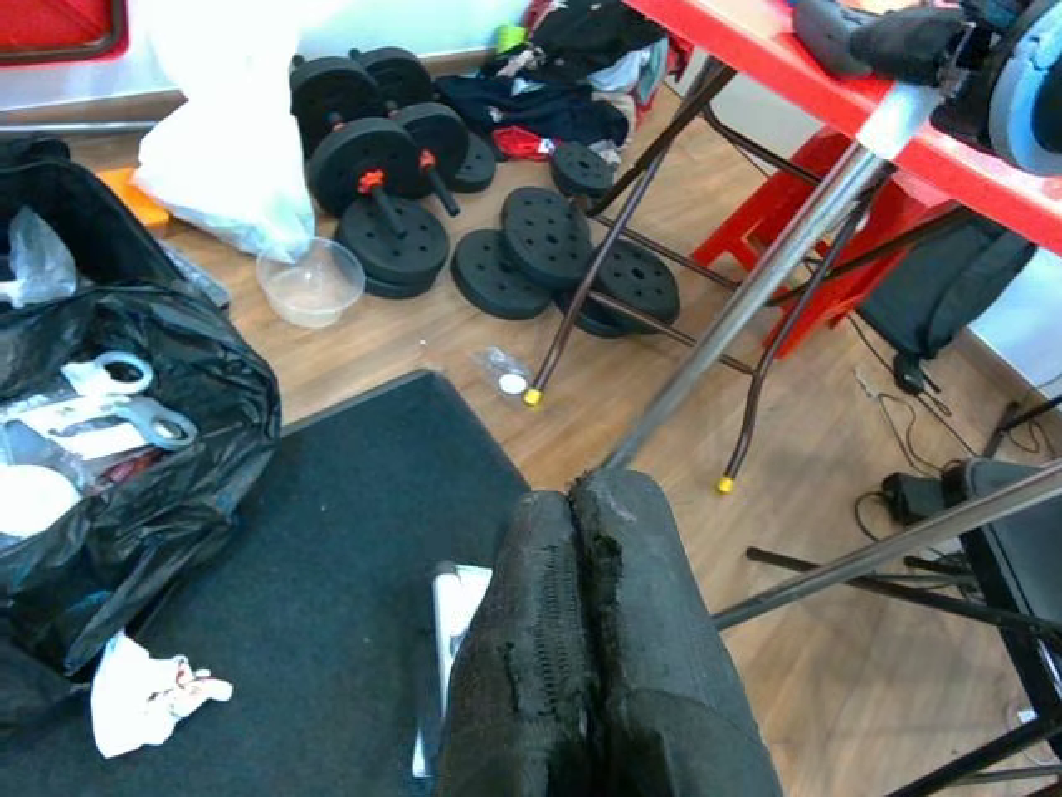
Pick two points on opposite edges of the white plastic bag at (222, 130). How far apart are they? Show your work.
Actual size ≈ 19.8 cm
Edges: (153, 130), (297, 130)
Size in pixels = 297 - 153 = 144 px
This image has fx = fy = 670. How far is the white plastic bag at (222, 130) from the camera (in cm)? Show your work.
Depth = focal length · actual size / size in pixels = 670 · 19.8 / 144 = 92.1 cm
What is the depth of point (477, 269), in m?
1.193
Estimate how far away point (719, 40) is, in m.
0.548
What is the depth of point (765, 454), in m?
1.314
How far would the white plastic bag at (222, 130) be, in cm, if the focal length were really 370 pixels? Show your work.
Depth = focal length · actual size / size in pixels = 370 · 19.8 / 144 = 50.9 cm
